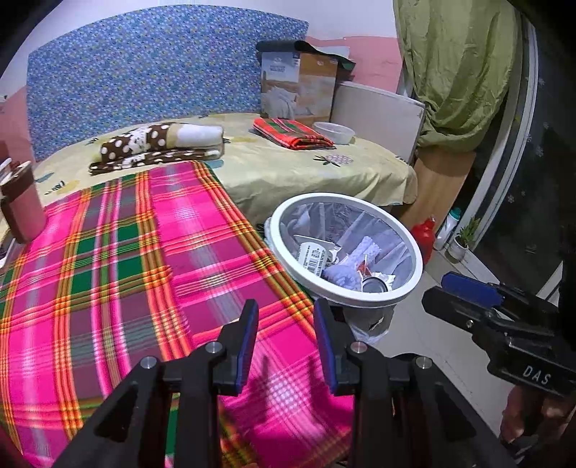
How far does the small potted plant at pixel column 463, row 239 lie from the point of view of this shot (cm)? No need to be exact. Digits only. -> 88
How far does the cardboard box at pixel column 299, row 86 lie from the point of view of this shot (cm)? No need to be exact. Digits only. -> 97
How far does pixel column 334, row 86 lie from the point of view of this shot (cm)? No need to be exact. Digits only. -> 114
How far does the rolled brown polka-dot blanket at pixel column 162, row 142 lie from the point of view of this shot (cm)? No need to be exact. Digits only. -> 60
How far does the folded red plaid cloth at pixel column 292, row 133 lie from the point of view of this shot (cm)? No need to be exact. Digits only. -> 87
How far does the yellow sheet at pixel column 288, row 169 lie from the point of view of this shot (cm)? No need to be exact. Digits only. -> 67
